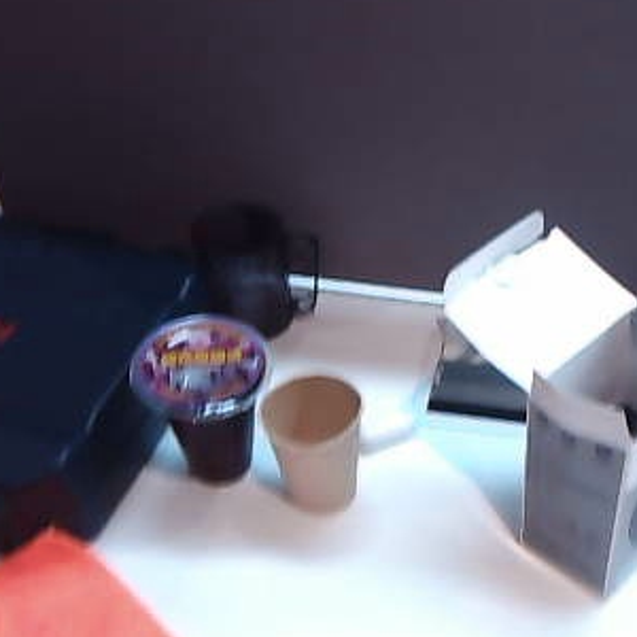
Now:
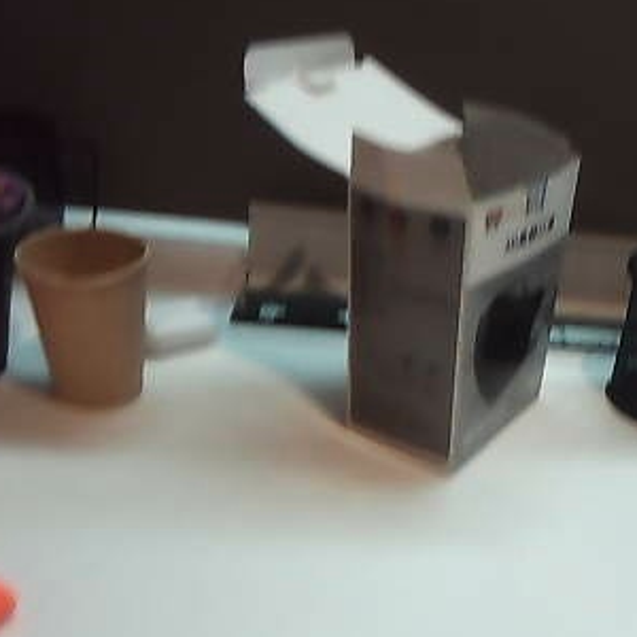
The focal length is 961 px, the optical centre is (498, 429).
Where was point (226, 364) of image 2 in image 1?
[422, 458]
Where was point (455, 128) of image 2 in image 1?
[630, 298]
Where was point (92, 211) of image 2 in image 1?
[313, 280]
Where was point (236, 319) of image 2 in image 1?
[431, 408]
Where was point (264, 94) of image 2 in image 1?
[460, 302]
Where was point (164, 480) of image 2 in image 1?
[373, 600]
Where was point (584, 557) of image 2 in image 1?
out of view
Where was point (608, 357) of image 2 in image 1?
out of view
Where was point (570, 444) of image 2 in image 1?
out of view
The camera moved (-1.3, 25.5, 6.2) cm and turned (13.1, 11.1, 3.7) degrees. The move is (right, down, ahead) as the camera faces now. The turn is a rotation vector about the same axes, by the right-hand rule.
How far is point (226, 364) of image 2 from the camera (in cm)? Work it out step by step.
Same point in image 1: (422, 458)
Lens distortion: small
Without the rotation = (422, 458) rotated by (-13.1, -11.1, -3.7) degrees = (232, 701)
Shift in y = 701 - 364 = 337 px
Pixels from centre = 701 - 429 = 272 px
Depth = (focal length × move down - pixels from centre × move ahead) / shift = (961 × 25.5 - 272 × 6.2) / 337 = (24505.5 - 1686.4) / 337 = 22819.1 / 337 = 67.7 cm
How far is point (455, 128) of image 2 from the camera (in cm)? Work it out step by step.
Same point in image 1: (630, 298)
Lens distortion: small
Without the rotation = (630, 298) rotated by (-13.1, -11.1, -3.7) degrees = (441, 517)
Shift in y = 517 - 128 = 389 px
Pixels from centre = 517 - 429 = 88 px
Depth = (focal length × move down - pixels from centre × move ahead) / shift = (961 × 25.5 - 88 × 6.2) / 389 = (24505.5 - 545.6) / 389 = 23959.9 / 389 = 61.6 cm
